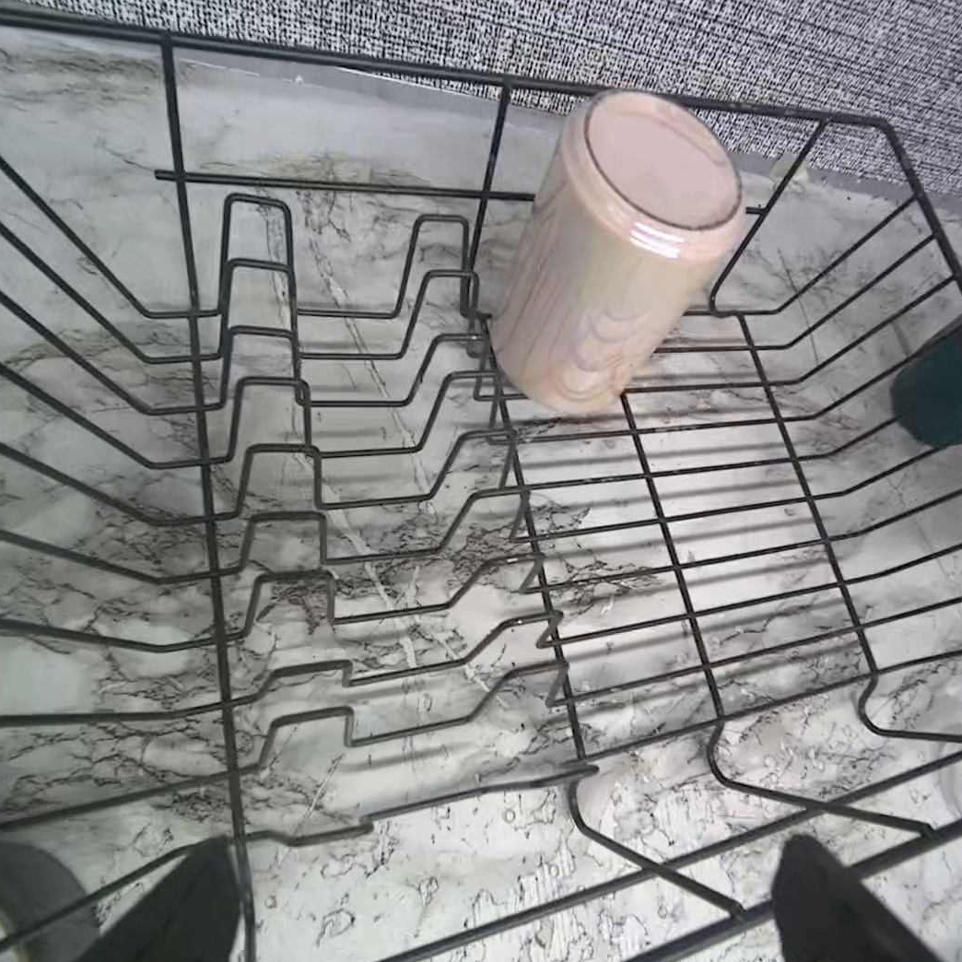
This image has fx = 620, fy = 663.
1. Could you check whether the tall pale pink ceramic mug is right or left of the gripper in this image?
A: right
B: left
A
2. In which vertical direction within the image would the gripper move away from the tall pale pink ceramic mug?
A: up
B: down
B
